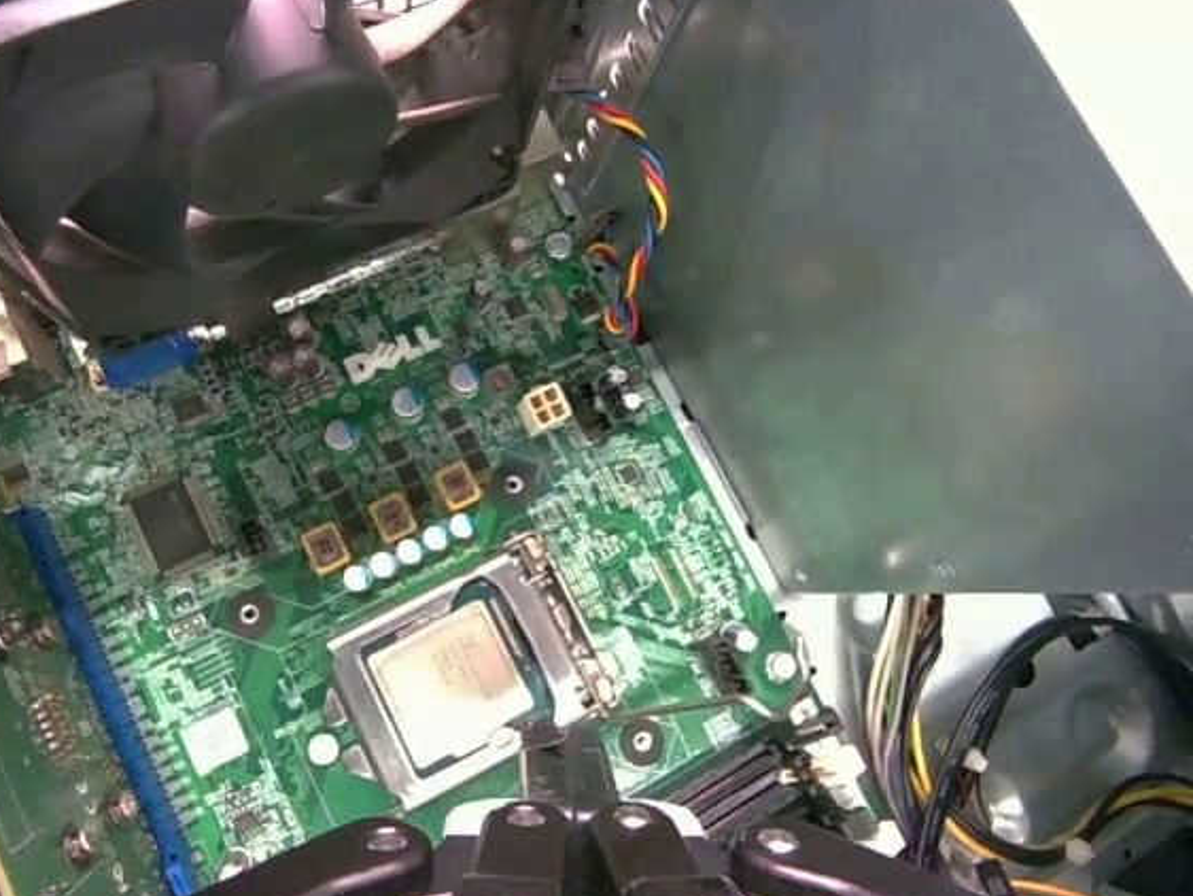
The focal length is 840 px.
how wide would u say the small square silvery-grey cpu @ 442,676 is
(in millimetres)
about 33 millimetres

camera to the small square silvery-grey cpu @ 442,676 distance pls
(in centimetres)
about 20.9 centimetres

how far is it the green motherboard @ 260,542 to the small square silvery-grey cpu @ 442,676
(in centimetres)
about 5.7 centimetres

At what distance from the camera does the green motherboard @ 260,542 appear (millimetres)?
about 210 millimetres

